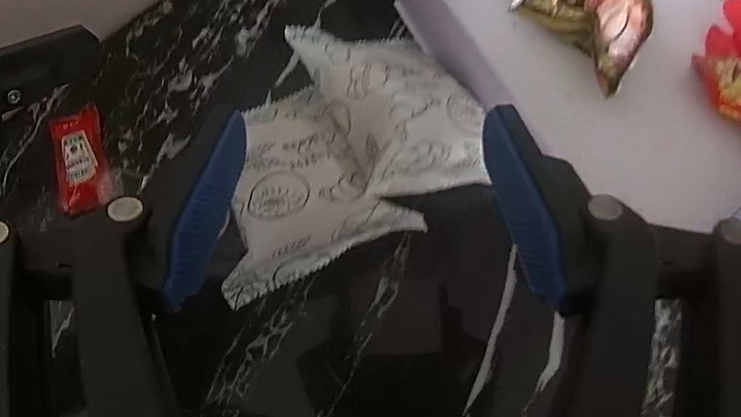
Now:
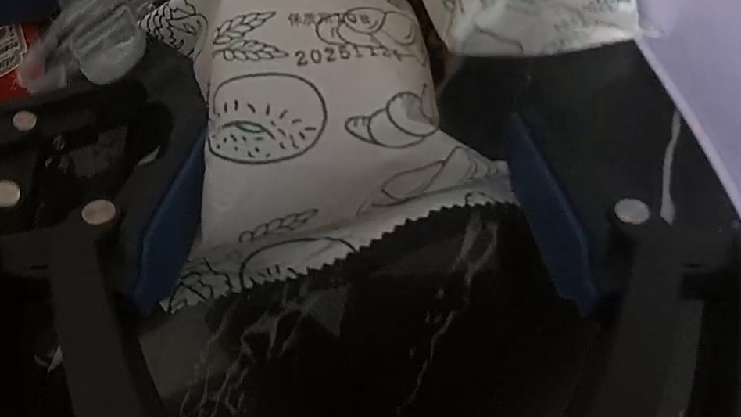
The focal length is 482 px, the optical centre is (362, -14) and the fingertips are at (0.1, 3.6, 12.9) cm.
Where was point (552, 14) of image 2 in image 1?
[428, 175]
